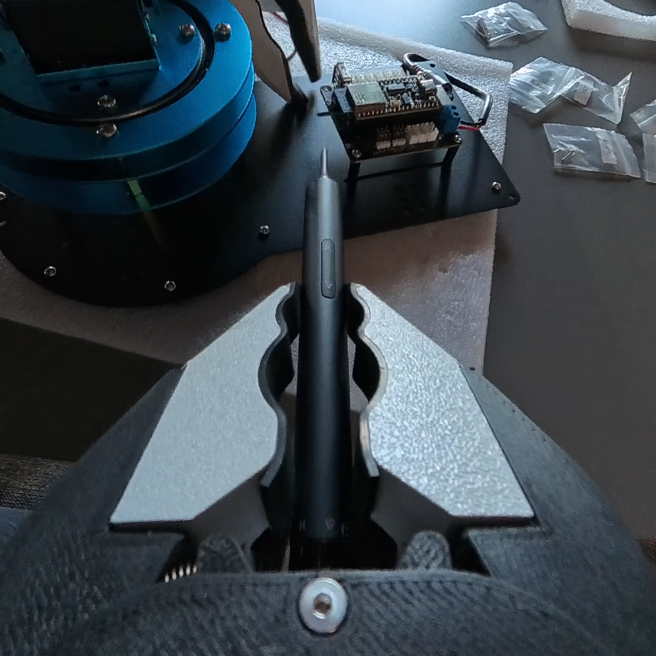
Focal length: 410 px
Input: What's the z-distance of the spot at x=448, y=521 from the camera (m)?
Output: 0.064 meters
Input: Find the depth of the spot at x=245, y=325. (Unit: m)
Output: 0.110 meters
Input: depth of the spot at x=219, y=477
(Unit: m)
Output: 0.071 meters
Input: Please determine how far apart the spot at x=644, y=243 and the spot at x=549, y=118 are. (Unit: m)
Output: 0.112 meters
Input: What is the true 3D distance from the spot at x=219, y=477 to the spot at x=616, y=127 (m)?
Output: 0.363 meters
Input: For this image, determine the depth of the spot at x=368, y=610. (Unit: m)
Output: 0.050 meters
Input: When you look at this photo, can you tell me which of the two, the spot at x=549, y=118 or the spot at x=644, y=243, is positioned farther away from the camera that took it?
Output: The spot at x=549, y=118
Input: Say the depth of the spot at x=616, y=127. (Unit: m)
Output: 0.294 meters
